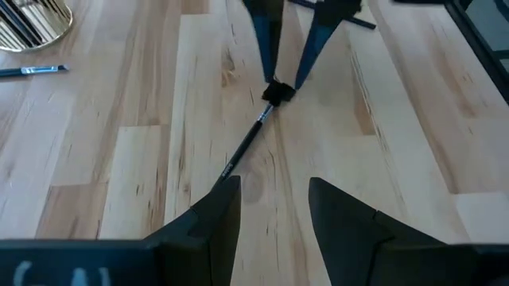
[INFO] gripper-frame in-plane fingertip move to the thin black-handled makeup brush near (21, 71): Left by 23.0 centimetres, then up by 3.8 centimetres.
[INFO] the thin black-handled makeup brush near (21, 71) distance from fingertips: 27.7 centimetres.
